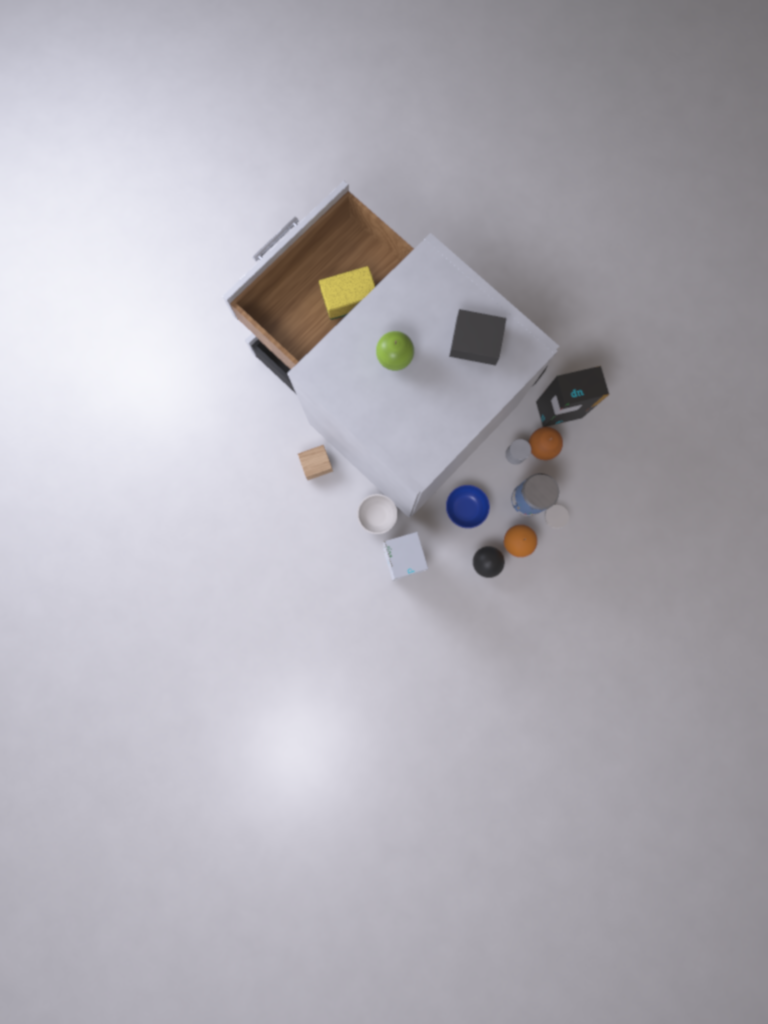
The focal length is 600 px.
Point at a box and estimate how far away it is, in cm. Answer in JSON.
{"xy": [404, 556], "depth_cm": 107.3}
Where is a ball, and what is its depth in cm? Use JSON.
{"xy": [488, 562], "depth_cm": 120.7}
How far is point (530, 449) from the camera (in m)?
1.257
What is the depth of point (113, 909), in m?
1.179
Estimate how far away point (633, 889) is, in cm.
118.8
